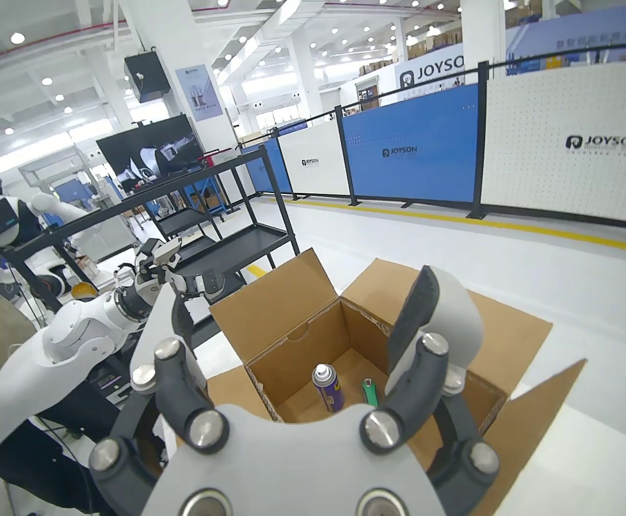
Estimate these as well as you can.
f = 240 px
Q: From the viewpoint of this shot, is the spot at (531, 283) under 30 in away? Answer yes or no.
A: no
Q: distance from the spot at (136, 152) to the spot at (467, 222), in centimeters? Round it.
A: Somewhere around 339 cm.
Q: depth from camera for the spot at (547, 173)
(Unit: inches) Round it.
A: About 63 in from the camera.
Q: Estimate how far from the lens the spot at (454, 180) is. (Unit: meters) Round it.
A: Its depth is about 2.15 m.
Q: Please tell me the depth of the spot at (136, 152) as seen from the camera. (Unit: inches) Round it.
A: It's roughly 96 in from the lens.
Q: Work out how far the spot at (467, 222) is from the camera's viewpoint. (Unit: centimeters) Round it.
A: I'd say 205 cm.
